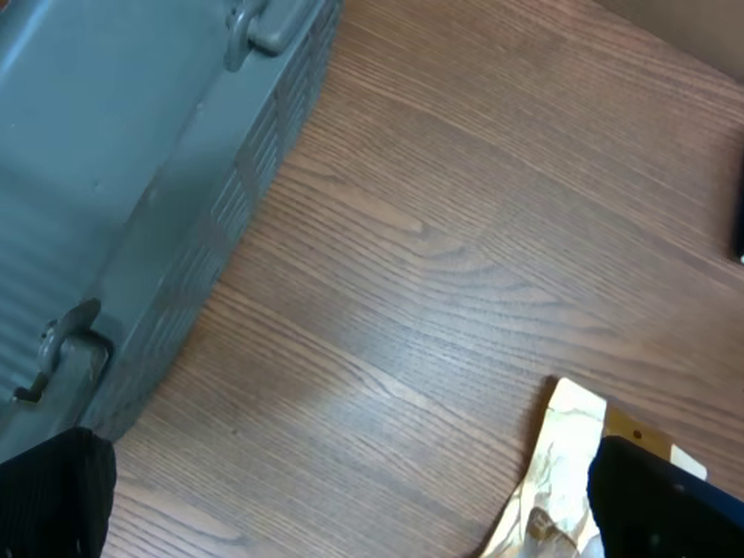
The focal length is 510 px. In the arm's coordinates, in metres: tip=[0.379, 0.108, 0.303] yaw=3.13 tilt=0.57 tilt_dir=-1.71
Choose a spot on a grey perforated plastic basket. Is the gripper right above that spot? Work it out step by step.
Grey perforated plastic basket: at (75, 126)
Going straight down, the gripper lands at: (314, 363)
Error right in the picture ≈ -0.195 m
Error up in the picture ≈ 0.187 m
Picture right, in the arm's axes = (cos(yaw), sin(yaw)) = (cos(3.13), sin(3.13)) = (-1.000, 0.012)
Picture up, in the arm's axes = (-sin(yaw), cos(yaw)) = (-0.012, -1.000)
Move = error right * picture right + error up * picture up = -0.195 * (-1.000, 0.012) + 0.187 * (-0.012, -1.000) = (0.193, -0.189) m
Target = tip + move = (0.379, 0.108) + (0.193, -0.189) = (0.572, -0.081) m
Length of the move = sqrt(0.193^2 + (-0.189)^2) = 0.270 m
Lined up (within 0.02 m)? 0.270 >= 0.02, so no
